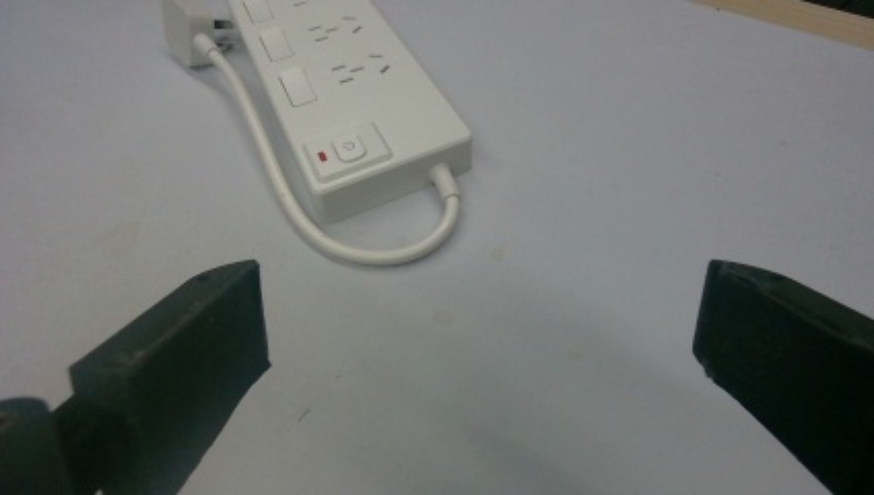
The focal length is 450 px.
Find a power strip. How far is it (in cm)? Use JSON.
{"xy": [372, 122], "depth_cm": 23.3}
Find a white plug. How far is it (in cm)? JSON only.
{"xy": [190, 21], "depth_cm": 27.2}
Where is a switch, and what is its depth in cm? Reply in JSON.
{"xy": [295, 81], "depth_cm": 25.0}
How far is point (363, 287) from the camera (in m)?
0.210
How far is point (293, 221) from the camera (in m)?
0.224
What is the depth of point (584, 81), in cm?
28.8
